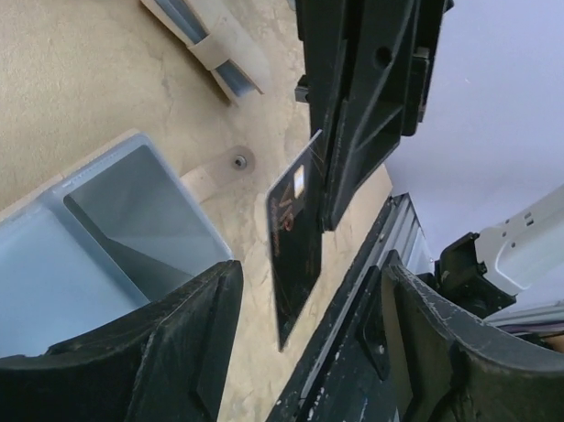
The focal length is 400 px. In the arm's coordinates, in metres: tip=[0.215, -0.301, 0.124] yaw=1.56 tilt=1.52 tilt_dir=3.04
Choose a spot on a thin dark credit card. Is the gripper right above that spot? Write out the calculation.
Thin dark credit card: at (294, 195)
Where the gripper would land: (285, 278)
Offset right in the picture: about -0.015 m (measured parallel to the ground, though from here the point appears right of the landing spot)
Offset up in the picture: about 0.025 m
Picture right, in the arm's axes = (cos(yaw), sin(yaw)) = (cos(1.56), sin(1.56)) = (0.011, 1.000)
Picture up, in the arm's axes = (-sin(yaw), cos(yaw)) = (-1.000, 0.011)
Move = offset right * picture right + offset up * picture up = -0.015 * (0.011, 1.000) + 0.025 * (-1.000, 0.011) = (-0.025, -0.015) m
Target = tip + move = (0.215, -0.301) + (-0.025, -0.015) = (0.190, -0.316) m
Length of the move = sqrt((-0.025)^2 + (-0.015)^2) = 0.029 m
Lined up (within 0.02 m)? 0.029 >= 0.02, so no
